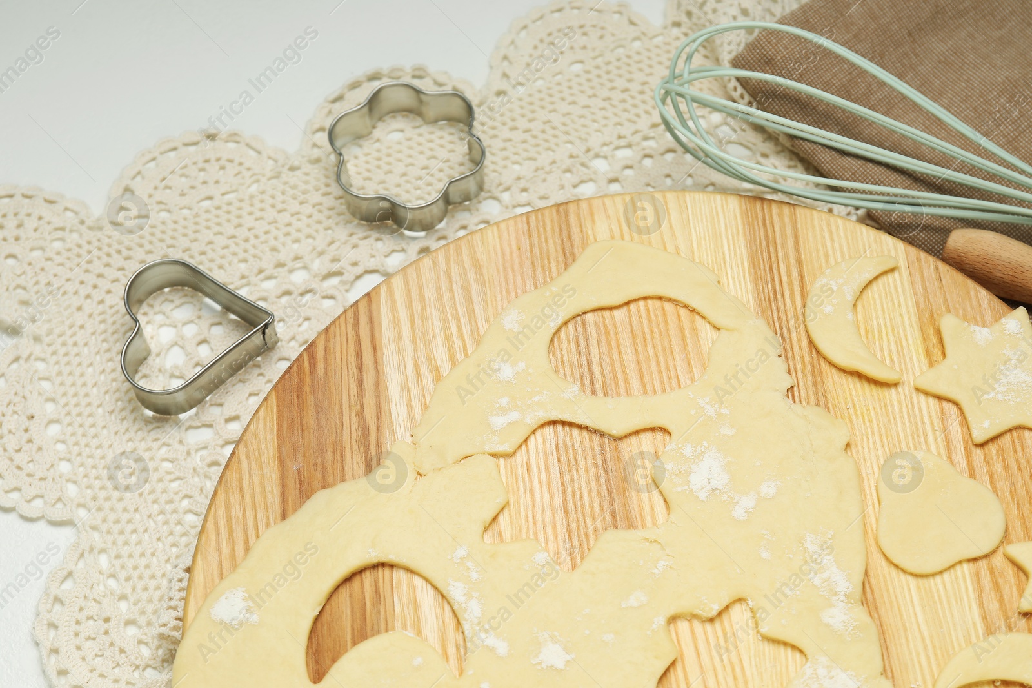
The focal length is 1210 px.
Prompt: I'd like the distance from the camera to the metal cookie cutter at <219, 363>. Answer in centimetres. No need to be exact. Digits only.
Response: 43

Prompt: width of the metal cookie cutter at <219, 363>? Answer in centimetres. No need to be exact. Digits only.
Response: 5

